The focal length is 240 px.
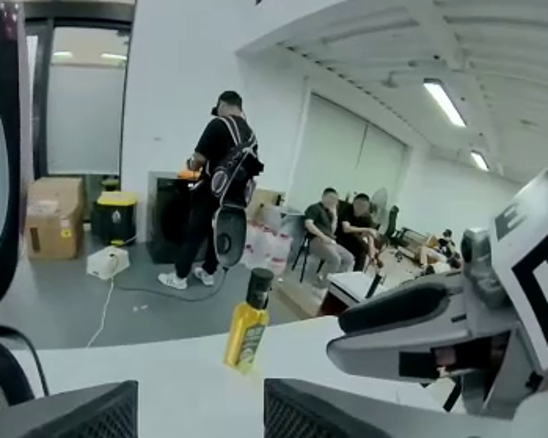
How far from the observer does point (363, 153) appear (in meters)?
4.566

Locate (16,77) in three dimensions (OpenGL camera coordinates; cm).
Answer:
(-13.9, 9.6, -8.1)

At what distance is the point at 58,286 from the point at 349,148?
4562mm

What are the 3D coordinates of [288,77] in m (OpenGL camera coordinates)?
(0.264, 1.889, -3.145)

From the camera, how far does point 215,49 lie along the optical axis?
2.511 metres

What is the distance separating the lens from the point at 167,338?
1244 mm

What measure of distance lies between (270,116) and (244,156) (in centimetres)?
187.2

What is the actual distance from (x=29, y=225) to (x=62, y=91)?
5.170 ft

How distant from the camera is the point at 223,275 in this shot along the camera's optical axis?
225.3 centimetres

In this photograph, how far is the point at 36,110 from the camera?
1.696 metres

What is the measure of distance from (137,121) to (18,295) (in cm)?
210.9

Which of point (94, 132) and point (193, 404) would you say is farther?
point (94, 132)

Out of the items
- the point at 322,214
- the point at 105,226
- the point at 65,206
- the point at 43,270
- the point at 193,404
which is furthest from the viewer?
the point at 322,214

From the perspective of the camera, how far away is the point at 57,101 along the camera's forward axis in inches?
72.24

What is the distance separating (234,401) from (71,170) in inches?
119.20

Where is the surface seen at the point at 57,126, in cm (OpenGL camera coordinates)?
(-226.2, 118.2, -190.4)

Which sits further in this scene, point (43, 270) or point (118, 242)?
point (118, 242)

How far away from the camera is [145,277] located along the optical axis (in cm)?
179.2

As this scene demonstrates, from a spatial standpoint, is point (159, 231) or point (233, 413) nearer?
point (233, 413)

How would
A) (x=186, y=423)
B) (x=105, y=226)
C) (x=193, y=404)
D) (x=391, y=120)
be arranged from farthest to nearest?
(x=391, y=120)
(x=105, y=226)
(x=193, y=404)
(x=186, y=423)

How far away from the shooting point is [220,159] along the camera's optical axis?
1577mm

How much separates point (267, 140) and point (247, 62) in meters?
1.011

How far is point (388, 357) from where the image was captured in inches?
5.32
